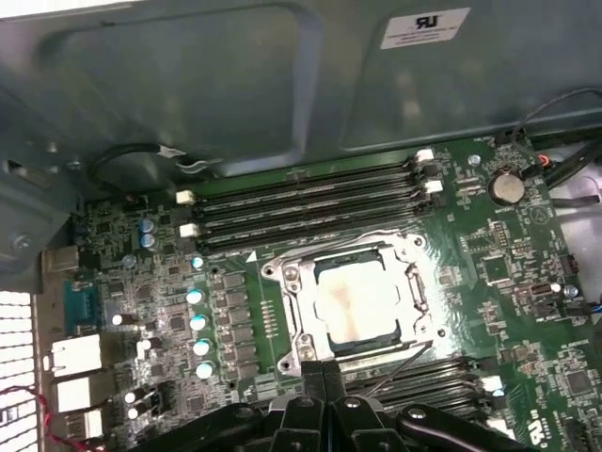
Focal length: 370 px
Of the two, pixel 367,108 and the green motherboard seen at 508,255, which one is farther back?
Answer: The green motherboard seen at 508,255
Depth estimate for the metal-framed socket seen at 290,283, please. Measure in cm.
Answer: 22 centimeters
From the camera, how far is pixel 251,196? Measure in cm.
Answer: 23 centimeters
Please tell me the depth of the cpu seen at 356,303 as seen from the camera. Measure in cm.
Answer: 22 centimeters
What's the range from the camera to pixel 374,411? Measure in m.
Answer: 0.11 meters
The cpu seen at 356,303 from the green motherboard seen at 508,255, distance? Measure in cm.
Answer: 10 centimeters
